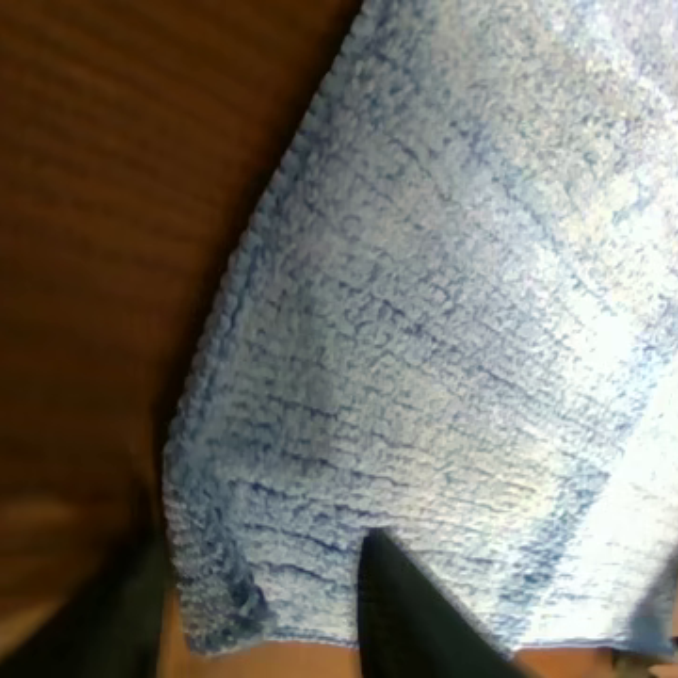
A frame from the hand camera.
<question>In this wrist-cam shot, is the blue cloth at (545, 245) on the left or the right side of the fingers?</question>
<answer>Right for the blue cloth at (545, 245).</answer>
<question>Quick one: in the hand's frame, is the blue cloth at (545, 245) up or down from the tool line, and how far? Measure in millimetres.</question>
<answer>Move the gripper 33 mm up.</answer>
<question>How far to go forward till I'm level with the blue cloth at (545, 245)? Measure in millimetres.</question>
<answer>About 56 mm, forward only.</answer>
